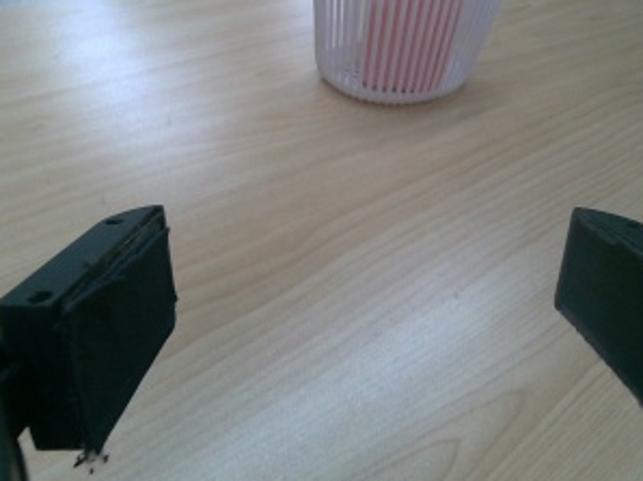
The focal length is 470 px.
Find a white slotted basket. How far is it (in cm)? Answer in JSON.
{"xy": [402, 26], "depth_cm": 29.9}
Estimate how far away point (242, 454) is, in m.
0.182
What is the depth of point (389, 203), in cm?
28.0
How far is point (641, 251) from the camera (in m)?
0.078
